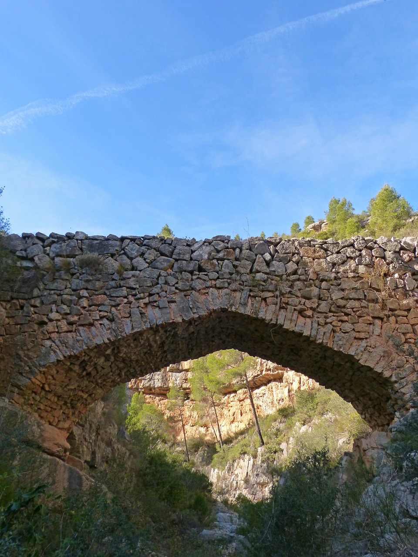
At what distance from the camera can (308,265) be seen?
6434 millimetres

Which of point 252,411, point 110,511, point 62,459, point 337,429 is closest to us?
point 110,511

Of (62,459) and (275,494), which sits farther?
(62,459)

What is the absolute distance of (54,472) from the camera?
5.48 metres

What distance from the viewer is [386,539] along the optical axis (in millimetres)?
3525

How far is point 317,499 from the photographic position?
4.57 metres

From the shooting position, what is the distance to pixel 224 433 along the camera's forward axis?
24.9 metres

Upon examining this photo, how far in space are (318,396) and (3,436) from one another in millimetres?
19007

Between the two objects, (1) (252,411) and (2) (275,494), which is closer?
(2) (275,494)

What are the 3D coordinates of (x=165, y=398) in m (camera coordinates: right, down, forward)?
(-2.94, 8.18, 28.58)

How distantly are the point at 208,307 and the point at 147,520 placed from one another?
3.98 m

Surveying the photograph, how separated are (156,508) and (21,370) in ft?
13.3

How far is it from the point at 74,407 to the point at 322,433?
13053 millimetres

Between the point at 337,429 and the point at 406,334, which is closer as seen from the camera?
the point at 406,334

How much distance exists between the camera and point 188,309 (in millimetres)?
5988

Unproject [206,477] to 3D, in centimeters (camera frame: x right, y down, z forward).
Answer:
(-7, 579, 1225)

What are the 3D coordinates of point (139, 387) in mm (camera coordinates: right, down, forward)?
(-4639, 7332, 28281)

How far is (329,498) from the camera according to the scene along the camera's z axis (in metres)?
4.56

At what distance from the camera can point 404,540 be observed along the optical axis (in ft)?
11.5

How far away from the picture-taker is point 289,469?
19.7ft

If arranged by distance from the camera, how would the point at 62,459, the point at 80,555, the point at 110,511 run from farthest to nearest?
1. the point at 62,459
2. the point at 110,511
3. the point at 80,555

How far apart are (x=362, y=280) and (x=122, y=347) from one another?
371 cm

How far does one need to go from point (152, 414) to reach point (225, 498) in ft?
25.3
